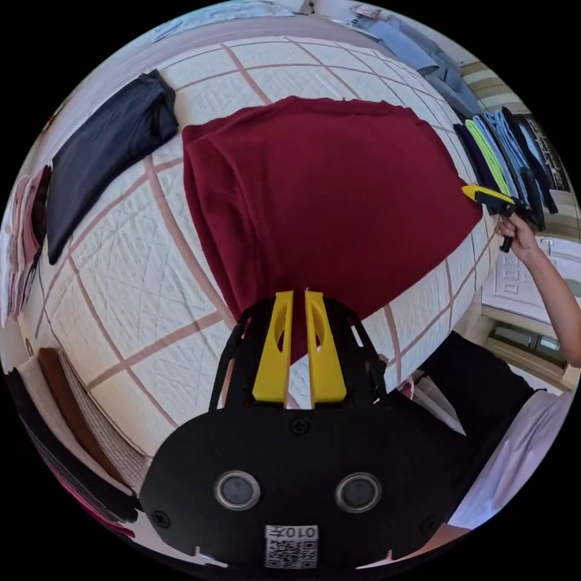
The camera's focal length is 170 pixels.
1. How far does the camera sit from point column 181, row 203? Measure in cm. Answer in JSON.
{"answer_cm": 13.1}
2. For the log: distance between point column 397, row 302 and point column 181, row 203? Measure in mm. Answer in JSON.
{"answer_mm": 287}
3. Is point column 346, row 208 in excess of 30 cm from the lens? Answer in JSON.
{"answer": false}
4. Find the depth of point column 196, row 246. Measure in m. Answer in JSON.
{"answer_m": 0.145}
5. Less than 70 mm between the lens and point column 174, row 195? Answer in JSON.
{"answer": false}
